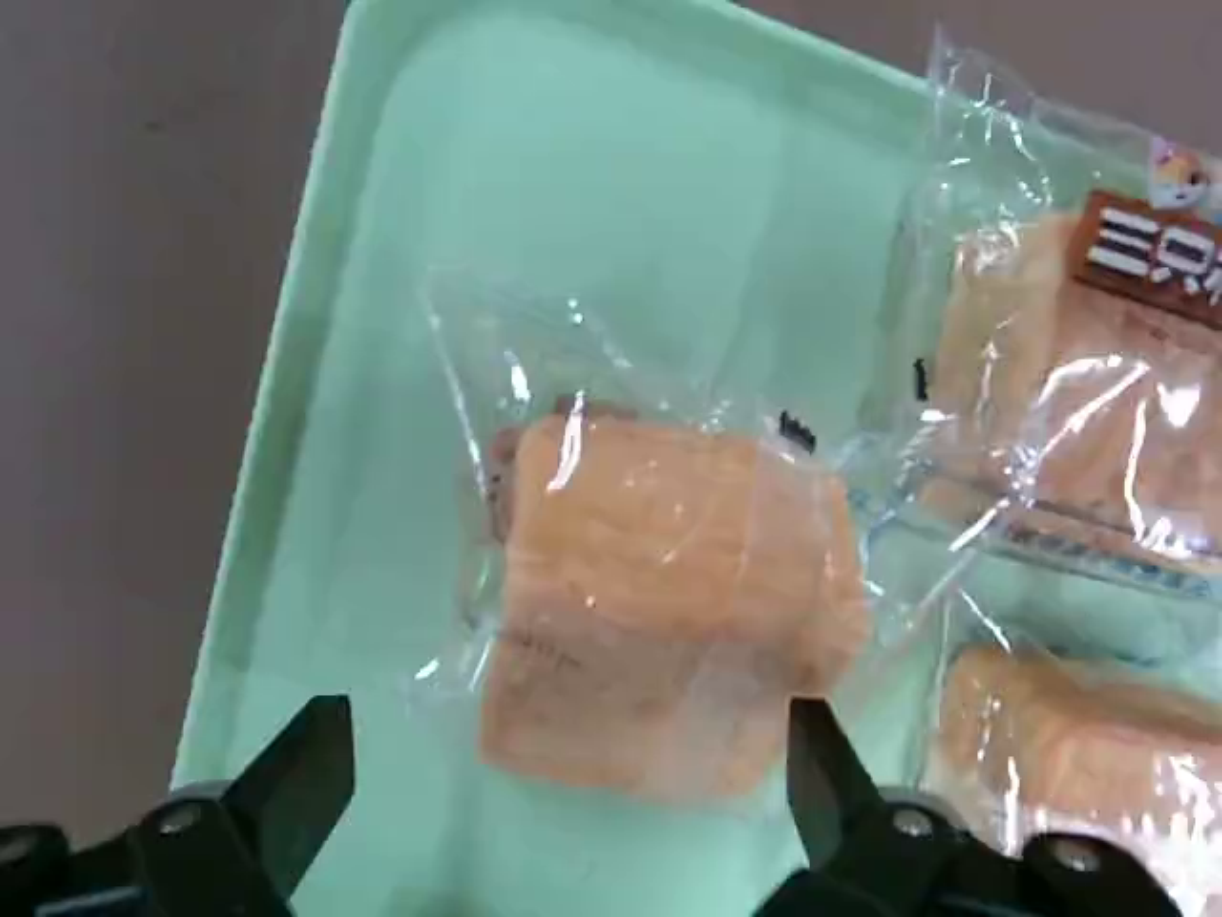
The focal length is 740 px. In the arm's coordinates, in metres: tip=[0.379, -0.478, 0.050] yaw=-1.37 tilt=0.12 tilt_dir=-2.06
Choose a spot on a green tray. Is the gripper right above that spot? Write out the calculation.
Green tray: pixel (690, 163)
Spot straight below the gripper: (575, 709)
Gap right in the image ≈ 0.031 m
Gap up in the image ≈ 0.117 m
Image right, in the arm's axes = (cos(yaw), sin(yaw)) = (cos(-1.37), sin(-1.37)) = (0.199, -0.980)
Image up, in the arm's axes = (-sin(yaw), cos(yaw)) = (0.980, 0.199)
Move = gap right × image right + gap up × image up = 0.031 × (0.199, -0.980) + 0.117 × (0.980, 0.199) = (0.121, -0.007) m
Target = tip + move = (0.379, -0.478) + (0.121, -0.007) = (0.500, -0.485) m
Length of the move = √(0.121² + (-0.007)²) = 0.121 m
Lined up (within 0.02 m)? 0.121 ≥ 0.02, so no
